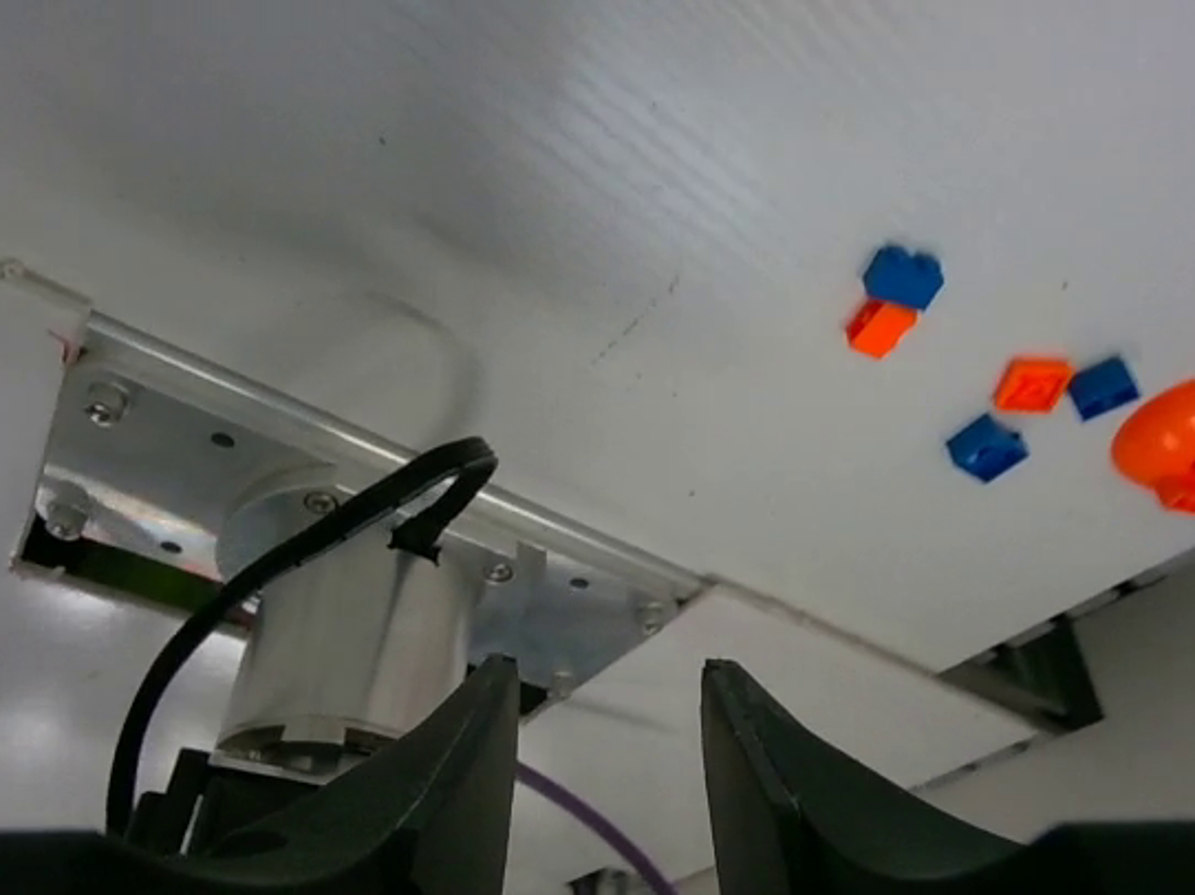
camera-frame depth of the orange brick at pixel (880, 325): 21.6 cm.
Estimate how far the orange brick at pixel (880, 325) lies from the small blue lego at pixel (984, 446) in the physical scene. 5.8 cm.
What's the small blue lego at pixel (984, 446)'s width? 1.7 cm.
